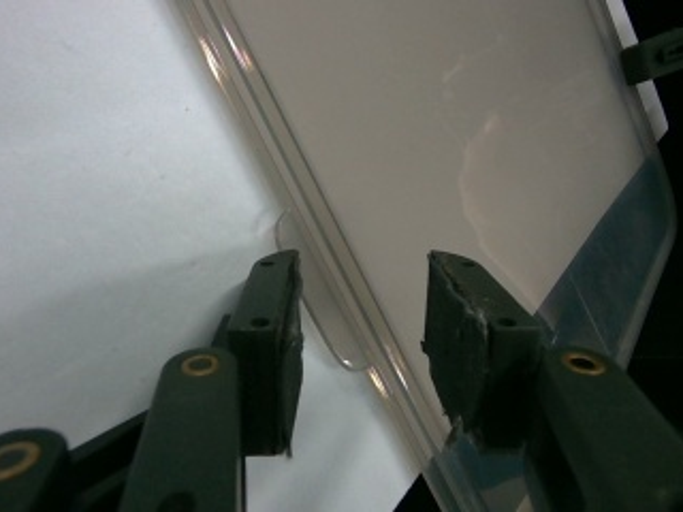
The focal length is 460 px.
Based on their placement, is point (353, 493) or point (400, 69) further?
point (400, 69)

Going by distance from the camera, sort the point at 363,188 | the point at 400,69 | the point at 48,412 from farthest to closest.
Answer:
the point at 400,69 → the point at 363,188 → the point at 48,412

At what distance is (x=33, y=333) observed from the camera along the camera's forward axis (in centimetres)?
7.9

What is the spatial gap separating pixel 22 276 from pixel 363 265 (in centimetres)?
7.1

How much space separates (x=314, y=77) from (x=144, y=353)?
2.93 inches

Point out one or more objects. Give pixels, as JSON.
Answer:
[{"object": "clear lid", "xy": [432, 137]}]

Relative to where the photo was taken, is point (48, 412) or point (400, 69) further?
point (400, 69)

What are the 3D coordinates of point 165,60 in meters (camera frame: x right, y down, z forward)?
(-0.037, -0.042, 0.097)

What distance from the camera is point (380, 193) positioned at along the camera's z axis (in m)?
0.13

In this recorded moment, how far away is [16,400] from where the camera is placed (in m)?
0.07

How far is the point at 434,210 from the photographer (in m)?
0.15

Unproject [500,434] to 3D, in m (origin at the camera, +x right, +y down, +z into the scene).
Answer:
(0.024, 0.027, 0.072)

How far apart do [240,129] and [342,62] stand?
46mm

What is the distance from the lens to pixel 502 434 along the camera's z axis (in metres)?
0.07

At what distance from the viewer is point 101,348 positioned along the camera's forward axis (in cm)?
8.6

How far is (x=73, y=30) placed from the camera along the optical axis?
0.305 feet

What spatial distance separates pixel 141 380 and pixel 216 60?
0.214ft

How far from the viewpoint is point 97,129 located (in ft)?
0.31
